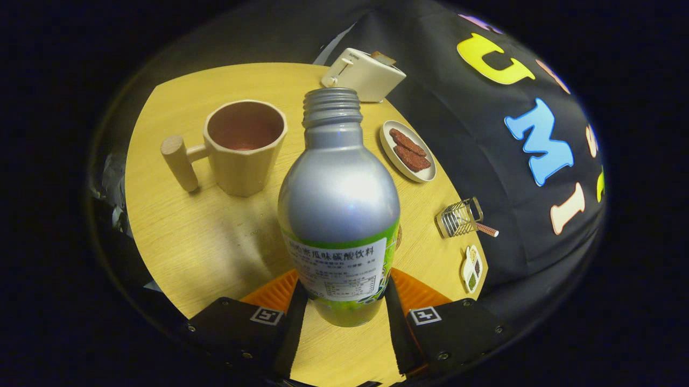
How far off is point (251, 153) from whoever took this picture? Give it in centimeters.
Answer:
12.5
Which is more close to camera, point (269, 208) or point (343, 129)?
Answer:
point (343, 129)
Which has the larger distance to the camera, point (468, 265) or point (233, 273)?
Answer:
point (468, 265)
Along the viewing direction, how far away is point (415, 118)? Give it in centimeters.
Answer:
60.8
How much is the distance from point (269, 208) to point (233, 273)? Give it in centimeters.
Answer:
11.2
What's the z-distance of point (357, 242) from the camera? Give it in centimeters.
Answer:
7.2
